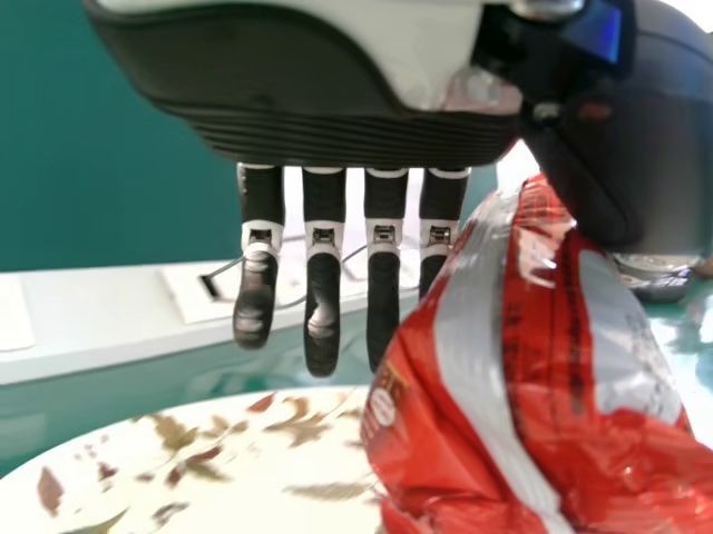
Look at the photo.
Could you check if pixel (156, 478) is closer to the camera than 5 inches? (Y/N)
N.

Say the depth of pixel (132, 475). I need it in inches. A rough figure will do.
Roughly 7 inches from the viewpoint.

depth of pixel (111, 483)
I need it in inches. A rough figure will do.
About 7 inches.

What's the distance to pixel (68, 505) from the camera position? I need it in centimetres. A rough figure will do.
Depth: 15 centimetres.

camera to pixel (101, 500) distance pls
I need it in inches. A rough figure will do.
It's 6 inches away.

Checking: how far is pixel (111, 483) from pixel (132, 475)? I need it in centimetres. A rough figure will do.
1 centimetre or so.

